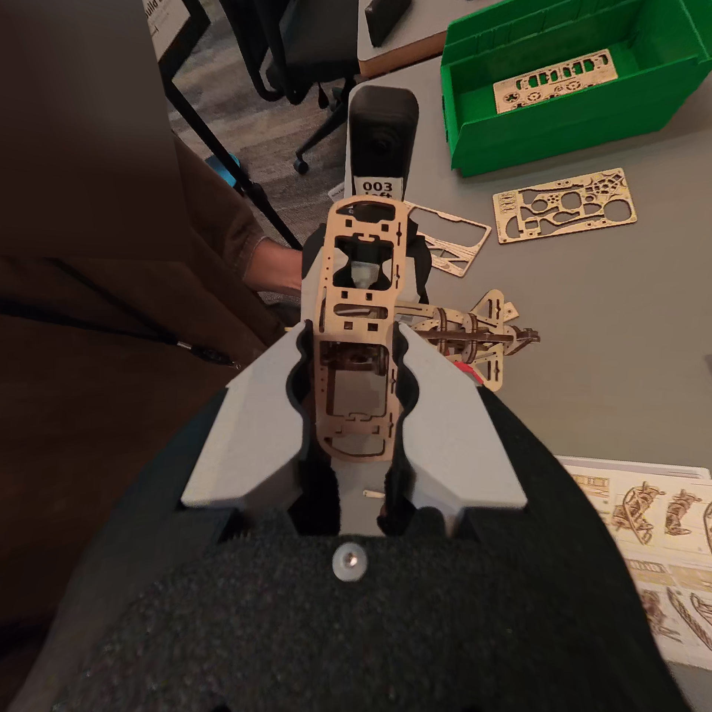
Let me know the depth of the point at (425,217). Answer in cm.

49.4cm

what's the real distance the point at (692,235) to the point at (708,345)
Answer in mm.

144mm

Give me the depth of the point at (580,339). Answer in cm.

37.8cm

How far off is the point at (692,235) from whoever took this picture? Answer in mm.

371mm

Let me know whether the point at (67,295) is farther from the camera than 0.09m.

Yes

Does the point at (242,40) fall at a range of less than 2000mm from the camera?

Yes

